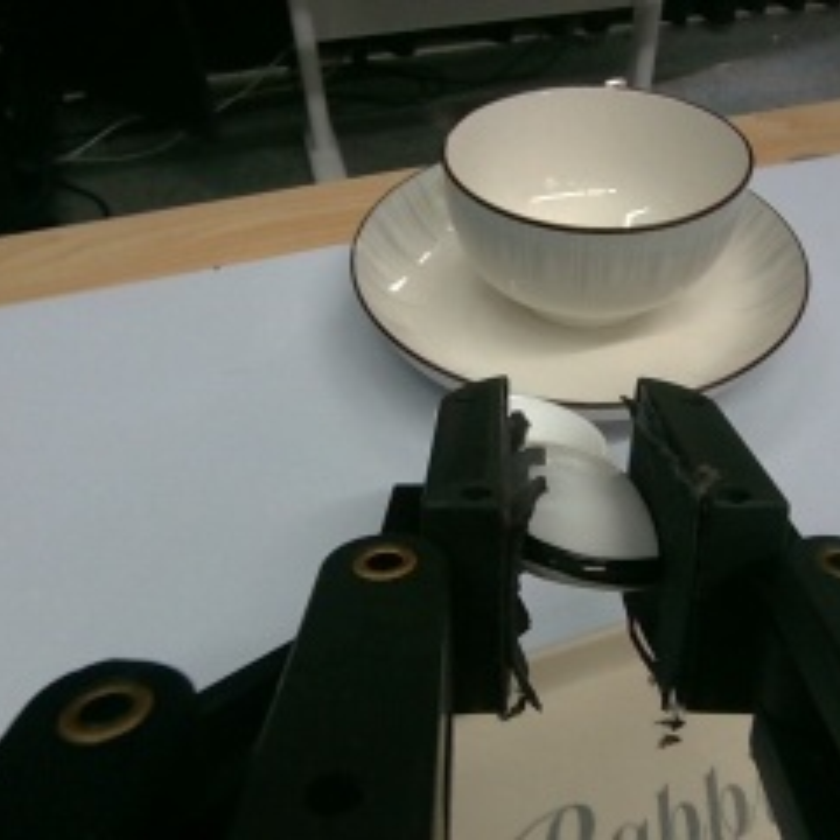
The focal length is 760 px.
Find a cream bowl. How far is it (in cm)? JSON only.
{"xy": [596, 173], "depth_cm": 32.6}
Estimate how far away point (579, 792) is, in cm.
19.0
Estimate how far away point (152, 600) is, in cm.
23.3
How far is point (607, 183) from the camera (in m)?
0.326
